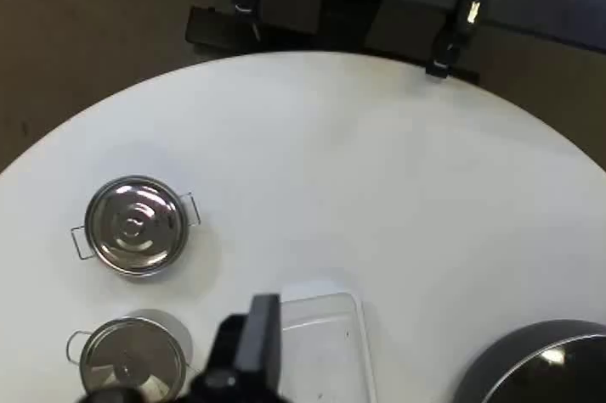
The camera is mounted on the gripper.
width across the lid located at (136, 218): 0.102 m
